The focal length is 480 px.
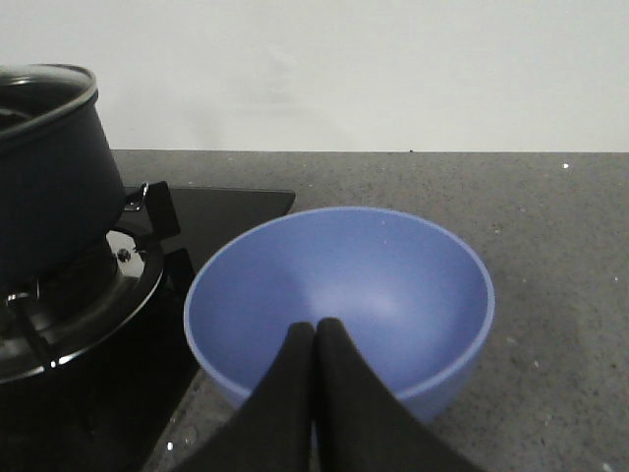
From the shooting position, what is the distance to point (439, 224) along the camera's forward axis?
40.5cm

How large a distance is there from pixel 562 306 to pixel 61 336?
0.32 meters

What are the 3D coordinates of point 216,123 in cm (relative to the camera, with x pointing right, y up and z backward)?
(-12.1, 12.2, -57.4)

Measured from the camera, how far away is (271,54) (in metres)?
0.51

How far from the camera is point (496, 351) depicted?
0.28 m

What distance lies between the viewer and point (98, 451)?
0.826 feet

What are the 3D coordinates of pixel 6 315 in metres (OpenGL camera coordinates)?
(-0.194, -0.056, -0.302)

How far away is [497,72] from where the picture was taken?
47.5 cm

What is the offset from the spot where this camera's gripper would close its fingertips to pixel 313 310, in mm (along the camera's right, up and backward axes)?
(-4, -19, -174)

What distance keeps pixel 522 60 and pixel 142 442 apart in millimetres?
448

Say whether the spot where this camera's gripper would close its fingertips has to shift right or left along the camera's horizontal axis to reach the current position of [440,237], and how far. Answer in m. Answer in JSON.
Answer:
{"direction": "right", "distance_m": 0.067}

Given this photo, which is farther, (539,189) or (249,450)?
(539,189)

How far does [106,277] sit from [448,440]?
0.25 meters

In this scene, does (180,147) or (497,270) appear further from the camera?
(180,147)

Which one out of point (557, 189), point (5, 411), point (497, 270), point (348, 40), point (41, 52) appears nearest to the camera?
point (5, 411)

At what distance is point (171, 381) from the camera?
28.7cm

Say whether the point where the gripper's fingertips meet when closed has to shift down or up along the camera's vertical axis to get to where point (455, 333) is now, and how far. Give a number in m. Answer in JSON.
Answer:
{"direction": "down", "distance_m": 0.025}

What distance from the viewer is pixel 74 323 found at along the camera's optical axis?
32.0cm

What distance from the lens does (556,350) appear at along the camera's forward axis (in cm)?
28.1

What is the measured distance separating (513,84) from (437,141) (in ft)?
0.30

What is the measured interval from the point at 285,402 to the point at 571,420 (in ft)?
0.73

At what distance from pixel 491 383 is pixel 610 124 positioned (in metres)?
0.34

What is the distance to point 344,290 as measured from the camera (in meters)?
0.30

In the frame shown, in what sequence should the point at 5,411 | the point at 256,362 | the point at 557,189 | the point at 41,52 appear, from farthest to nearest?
the point at 41,52, the point at 557,189, the point at 5,411, the point at 256,362

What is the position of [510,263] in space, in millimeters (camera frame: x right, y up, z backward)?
(140, -27, -352)

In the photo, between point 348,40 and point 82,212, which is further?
point 348,40

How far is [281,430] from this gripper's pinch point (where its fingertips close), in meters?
0.05
